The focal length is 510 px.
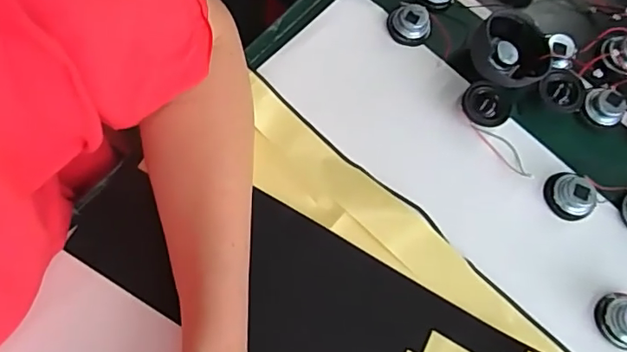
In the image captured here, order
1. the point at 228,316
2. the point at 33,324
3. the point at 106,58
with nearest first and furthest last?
the point at 106,58
the point at 228,316
the point at 33,324

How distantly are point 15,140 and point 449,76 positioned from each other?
1.091ft

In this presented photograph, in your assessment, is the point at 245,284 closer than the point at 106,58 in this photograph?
No

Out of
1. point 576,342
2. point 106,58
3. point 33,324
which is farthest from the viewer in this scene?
point 576,342

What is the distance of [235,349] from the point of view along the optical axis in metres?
0.297

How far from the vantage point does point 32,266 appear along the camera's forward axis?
0.250 m

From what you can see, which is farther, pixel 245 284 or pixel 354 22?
pixel 354 22

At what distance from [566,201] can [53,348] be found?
1.253 feet

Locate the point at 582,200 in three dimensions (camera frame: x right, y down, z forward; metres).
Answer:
(0.196, 0.016, 0.399)

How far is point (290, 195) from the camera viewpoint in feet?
1.240

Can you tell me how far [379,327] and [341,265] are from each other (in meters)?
0.048

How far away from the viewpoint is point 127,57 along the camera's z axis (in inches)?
9.43

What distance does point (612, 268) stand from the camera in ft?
1.322

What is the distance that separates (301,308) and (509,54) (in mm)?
254

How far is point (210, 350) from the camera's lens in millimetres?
292

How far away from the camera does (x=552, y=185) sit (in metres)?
0.408

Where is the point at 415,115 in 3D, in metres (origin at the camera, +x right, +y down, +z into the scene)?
(0.080, -0.049, 0.414)

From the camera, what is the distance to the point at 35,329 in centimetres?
33.3

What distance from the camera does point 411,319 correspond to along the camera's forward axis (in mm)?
368

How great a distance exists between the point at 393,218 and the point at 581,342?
0.153 meters

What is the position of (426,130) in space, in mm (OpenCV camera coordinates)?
(88, -37, 413)

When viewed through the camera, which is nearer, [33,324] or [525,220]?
[33,324]

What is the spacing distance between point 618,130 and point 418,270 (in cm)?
20.8
